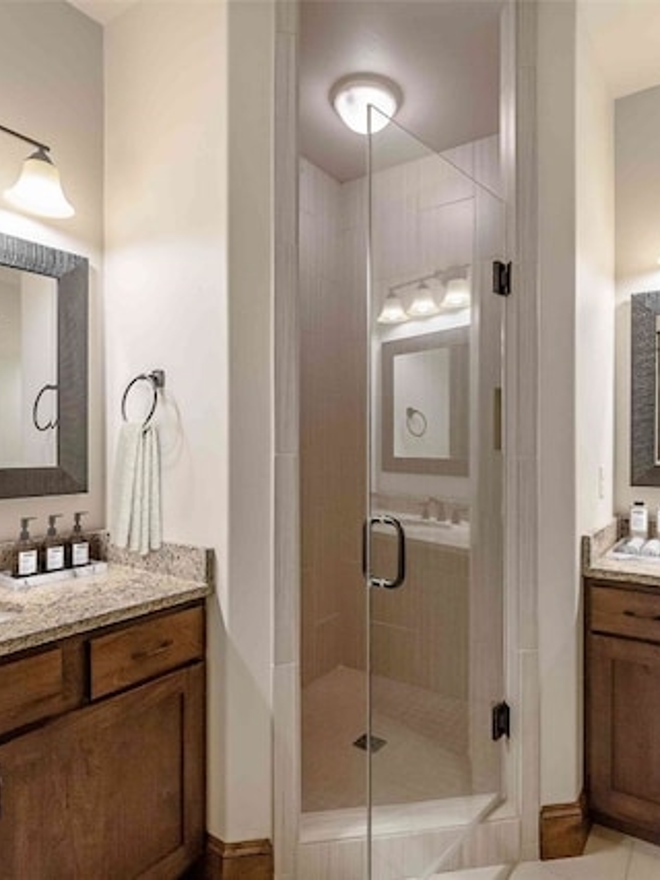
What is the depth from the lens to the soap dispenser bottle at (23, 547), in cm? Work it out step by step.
Opposite edges: (25, 516), (25, 577)
True size across the line of sight: about 18.7 cm
Size in the image = 577 - 516 = 61 px
Focal length: about 560 px
Depth = focal length * true size / size in the image = 560 * 18.7 / 61 = 171.7 cm
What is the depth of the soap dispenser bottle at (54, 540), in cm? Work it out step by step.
Opposite edges: (53, 514), (53, 572)
True size across the line of sight: about 18.7 cm
Size in the image = 572 - 514 = 58 px
Depth = focal length * true size / size in the image = 560 * 18.7 / 58 = 180.6 cm
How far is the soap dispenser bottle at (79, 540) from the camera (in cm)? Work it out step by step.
Opposite edges: (76, 512), (82, 567)
True size across the line of sight: about 18.6 cm
Size in the image = sqrt((82 - 76)^2 + (567 - 512)^2) = 55 px
Depth = focal length * true size / size in the image = 560 * 18.6 / 55 = 189.4 cm
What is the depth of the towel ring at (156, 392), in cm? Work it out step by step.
Opposite edges: (162, 369), (143, 424)
True size across the line of sight: about 19.1 cm
Size in the image = sqrt((162 - 143)^2 + (424 - 369)^2) = 58 px
Depth = focal length * true size / size in the image = 560 * 19.1 / 58 = 184.4 cm
